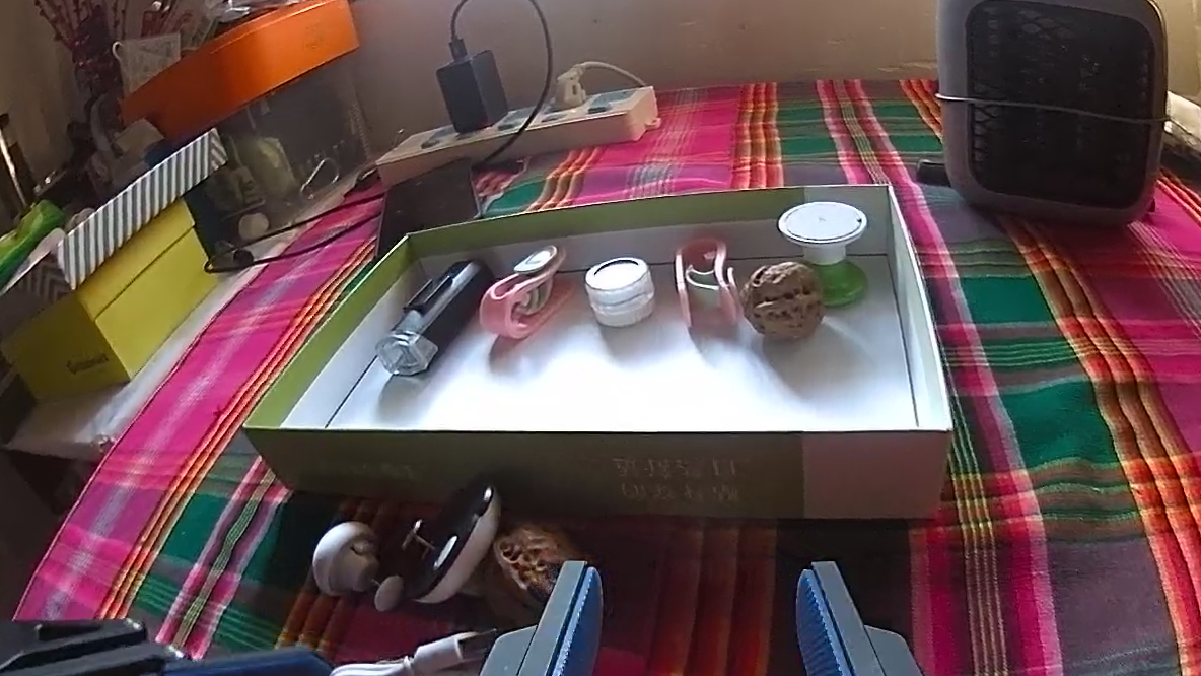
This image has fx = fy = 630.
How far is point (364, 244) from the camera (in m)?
0.394
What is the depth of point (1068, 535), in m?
0.151
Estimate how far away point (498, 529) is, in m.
0.158
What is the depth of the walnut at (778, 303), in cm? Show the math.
Real span ~ 3.0 cm
Edges: (744, 312), (823, 293)
Span in pixels = sqrt((823 - 744)**2 + (312 - 293)**2) = 81 px
Depth = focal length * real span / span in pixels = 630 * 3.0 / 81 = 23.3 cm
